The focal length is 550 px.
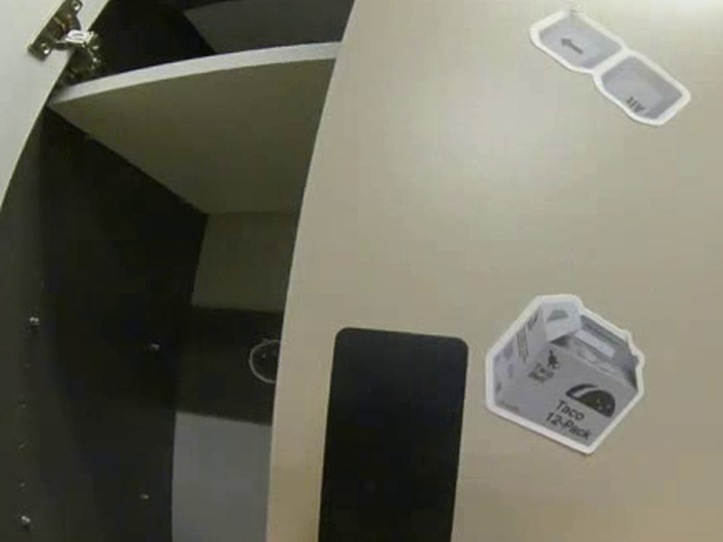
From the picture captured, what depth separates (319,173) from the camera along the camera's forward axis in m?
0.18

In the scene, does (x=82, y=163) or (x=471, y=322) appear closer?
(x=471, y=322)

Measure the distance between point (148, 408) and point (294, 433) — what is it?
38.5 centimetres

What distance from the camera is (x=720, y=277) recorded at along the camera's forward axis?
149mm

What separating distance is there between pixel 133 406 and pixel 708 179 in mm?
483

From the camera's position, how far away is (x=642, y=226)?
6.23 inches

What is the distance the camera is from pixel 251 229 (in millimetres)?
570

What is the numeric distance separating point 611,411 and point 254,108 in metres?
0.30

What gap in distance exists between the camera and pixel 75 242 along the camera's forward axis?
37.5cm

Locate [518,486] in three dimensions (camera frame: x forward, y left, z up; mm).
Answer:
(142, -46, -73)

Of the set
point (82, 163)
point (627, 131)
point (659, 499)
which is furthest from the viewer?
point (82, 163)

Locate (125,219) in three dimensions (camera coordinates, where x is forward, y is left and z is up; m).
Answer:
(0.438, 0.211, 0.057)

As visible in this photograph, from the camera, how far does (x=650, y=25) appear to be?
0.18 meters

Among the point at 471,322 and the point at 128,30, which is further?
the point at 128,30

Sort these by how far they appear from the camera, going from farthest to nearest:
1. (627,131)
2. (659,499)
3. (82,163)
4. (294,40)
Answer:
1. (294,40)
2. (82,163)
3. (627,131)
4. (659,499)

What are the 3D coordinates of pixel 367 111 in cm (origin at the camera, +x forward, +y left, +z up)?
(18.4, -0.1, 6.5)

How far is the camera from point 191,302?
0.56 meters

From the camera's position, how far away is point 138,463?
1.470 feet

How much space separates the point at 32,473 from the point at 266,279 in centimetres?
31.8

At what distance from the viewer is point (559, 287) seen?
0.515 ft

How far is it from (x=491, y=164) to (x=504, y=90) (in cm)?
3.7

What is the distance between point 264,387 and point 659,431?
42.5cm

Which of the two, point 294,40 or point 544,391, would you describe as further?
point 294,40
